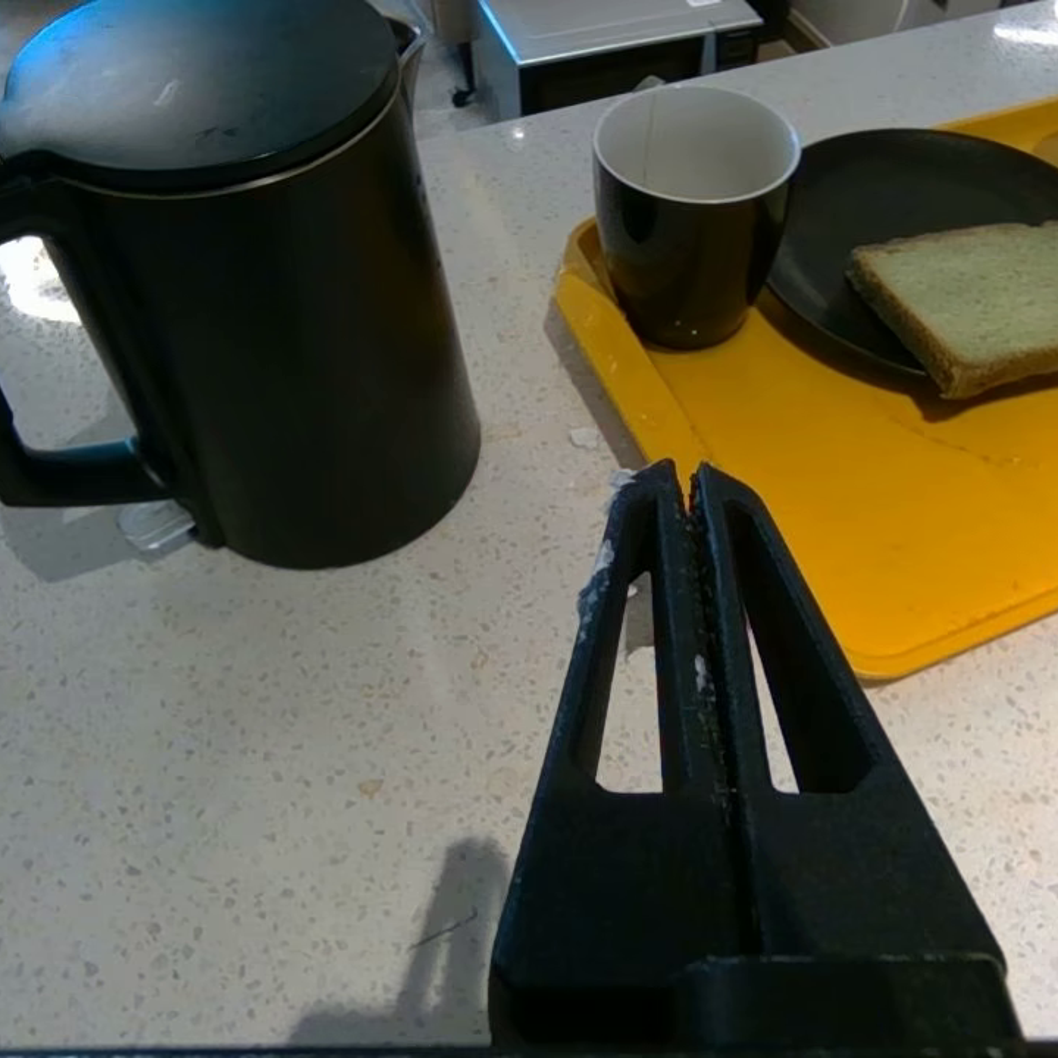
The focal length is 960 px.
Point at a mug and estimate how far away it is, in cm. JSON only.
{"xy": [695, 149], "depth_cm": 45.5}
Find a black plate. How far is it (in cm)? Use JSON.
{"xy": [892, 181], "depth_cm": 54.5}
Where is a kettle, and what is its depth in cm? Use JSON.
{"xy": [193, 141], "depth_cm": 26.6}
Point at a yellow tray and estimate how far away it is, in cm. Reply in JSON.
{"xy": [970, 512], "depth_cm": 42.6}
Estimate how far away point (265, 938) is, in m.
0.32
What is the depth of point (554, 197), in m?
0.55
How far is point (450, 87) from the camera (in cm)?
216.8
